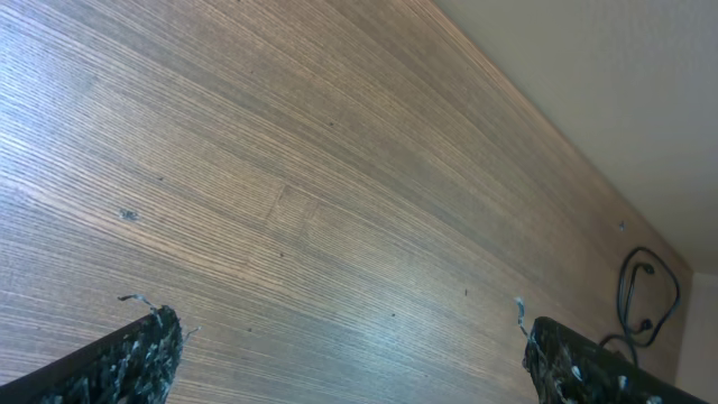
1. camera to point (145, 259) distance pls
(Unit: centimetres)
28.1 centimetres
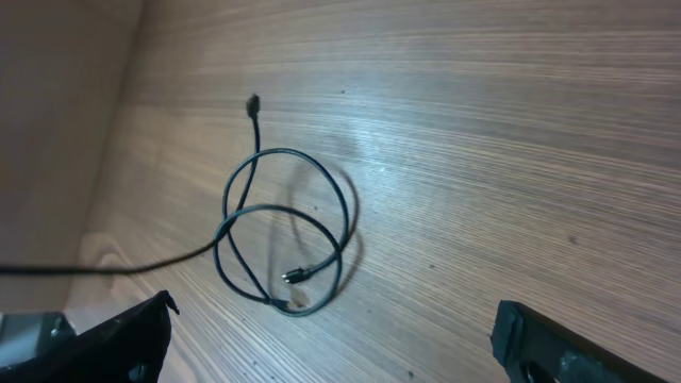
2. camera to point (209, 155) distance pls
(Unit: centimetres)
53.4 centimetres
